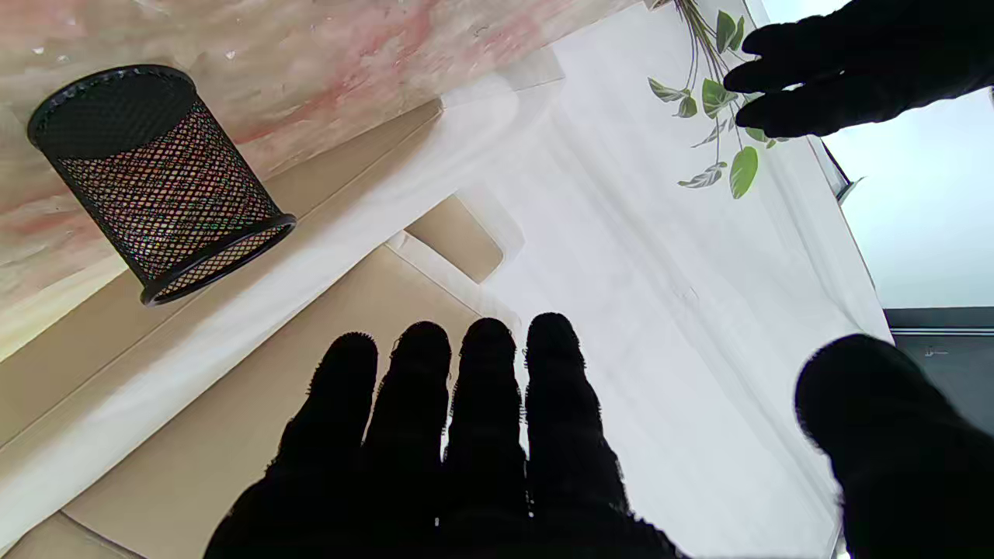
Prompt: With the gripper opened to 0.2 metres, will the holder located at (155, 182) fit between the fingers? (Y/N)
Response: Y

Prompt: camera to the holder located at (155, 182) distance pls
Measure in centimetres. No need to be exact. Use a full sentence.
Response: In camera coordinates, the holder located at (155, 182) has a depth of 21 centimetres.

